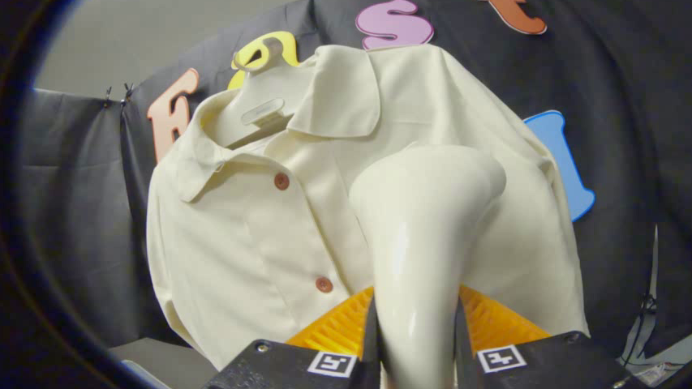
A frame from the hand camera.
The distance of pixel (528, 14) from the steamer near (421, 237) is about 0.77 m.
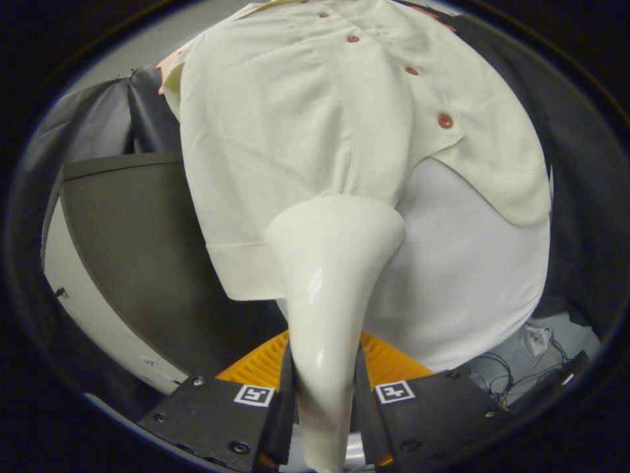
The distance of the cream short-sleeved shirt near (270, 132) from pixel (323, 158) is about 0.06 m.
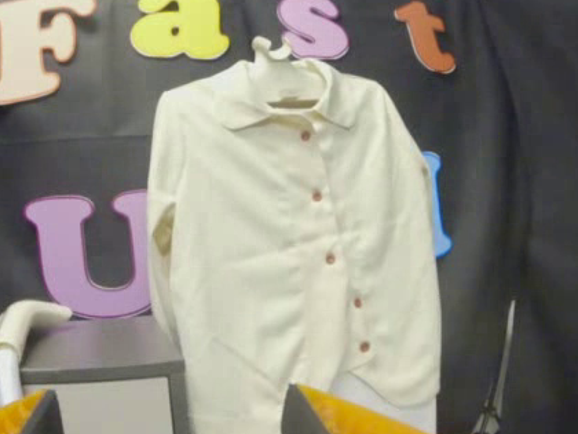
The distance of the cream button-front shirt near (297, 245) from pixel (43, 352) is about 0.35 m.
